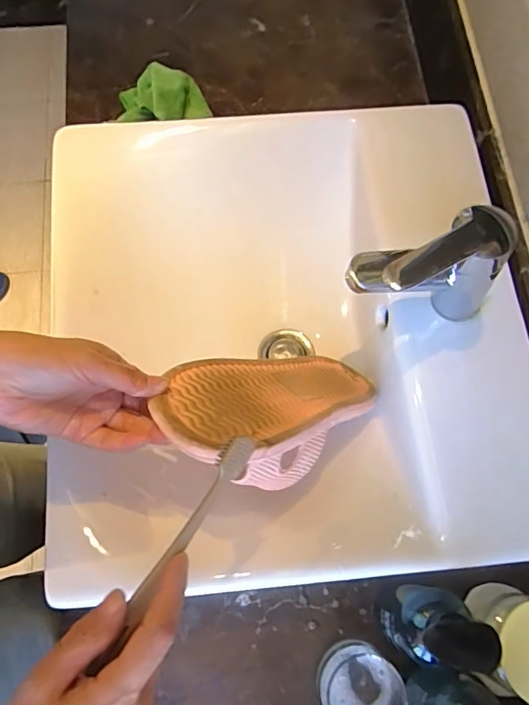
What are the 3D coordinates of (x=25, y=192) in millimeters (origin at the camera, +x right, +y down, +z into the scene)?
(-648, -420, 1369)

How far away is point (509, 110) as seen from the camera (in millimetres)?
561

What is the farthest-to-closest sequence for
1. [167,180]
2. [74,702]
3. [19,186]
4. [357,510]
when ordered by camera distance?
[19,186]
[167,180]
[357,510]
[74,702]

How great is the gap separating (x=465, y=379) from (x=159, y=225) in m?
0.357

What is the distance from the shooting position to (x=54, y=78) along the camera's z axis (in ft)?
5.287

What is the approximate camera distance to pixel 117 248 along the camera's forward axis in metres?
0.549

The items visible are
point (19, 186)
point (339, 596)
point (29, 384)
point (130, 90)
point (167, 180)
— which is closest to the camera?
point (29, 384)

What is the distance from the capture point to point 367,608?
0.476 m

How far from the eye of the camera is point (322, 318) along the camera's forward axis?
0.545 metres

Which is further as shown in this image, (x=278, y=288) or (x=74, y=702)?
(x=278, y=288)

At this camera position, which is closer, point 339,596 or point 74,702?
point 74,702

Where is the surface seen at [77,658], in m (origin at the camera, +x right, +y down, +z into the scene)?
(-0.089, 0.147, 0.218)

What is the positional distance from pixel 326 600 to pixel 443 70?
70.1cm

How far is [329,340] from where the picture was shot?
0.542m

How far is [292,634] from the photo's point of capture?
466mm

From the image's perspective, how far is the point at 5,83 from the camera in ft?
5.167

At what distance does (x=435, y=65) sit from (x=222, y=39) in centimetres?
31.1

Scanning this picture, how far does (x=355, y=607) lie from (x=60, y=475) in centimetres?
31.8

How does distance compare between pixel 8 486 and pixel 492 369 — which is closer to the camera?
pixel 492 369

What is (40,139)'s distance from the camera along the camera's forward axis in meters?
1.537

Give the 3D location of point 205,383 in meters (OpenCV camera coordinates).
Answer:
(-0.043, 0.025, 0.355)

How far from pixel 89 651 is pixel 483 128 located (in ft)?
2.047

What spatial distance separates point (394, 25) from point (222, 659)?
0.869 meters
